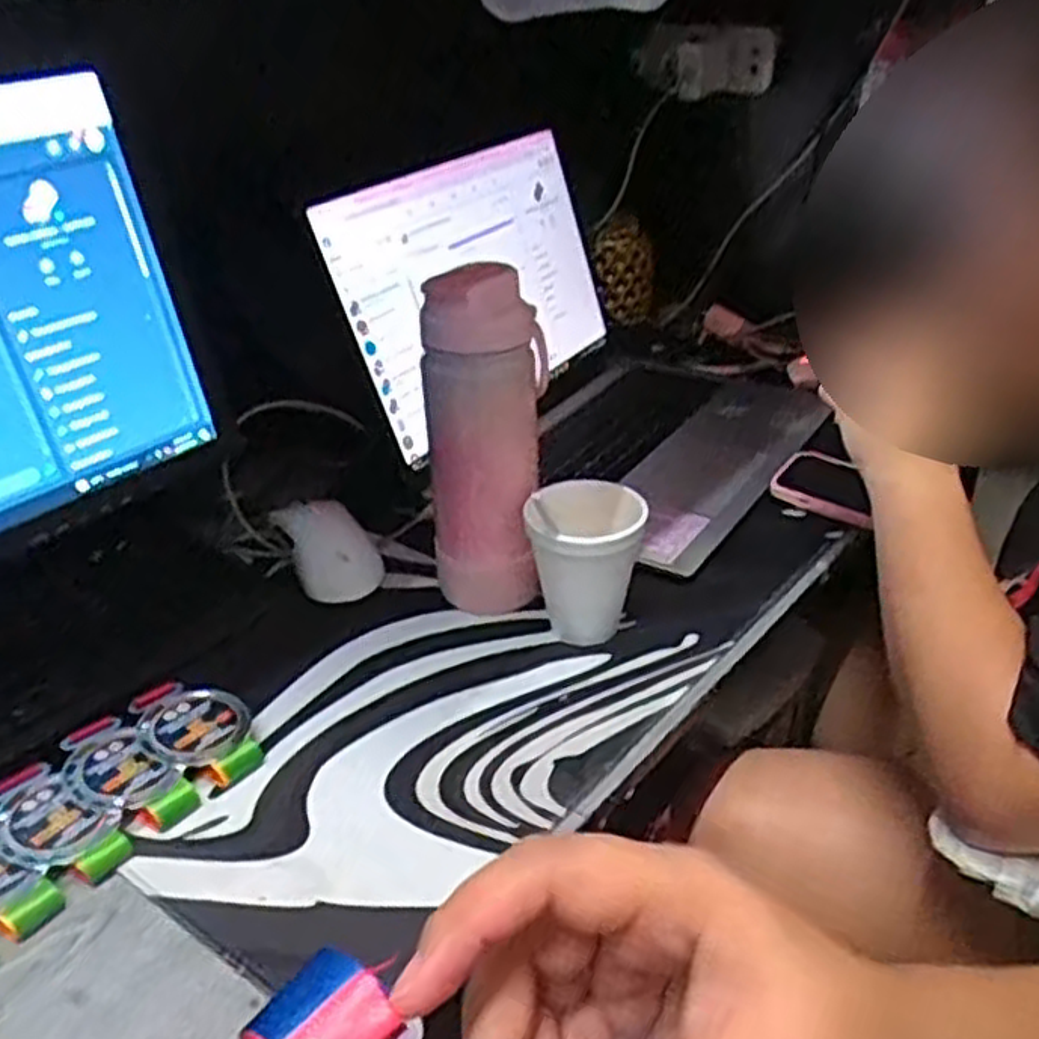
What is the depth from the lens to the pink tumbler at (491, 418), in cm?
63.9
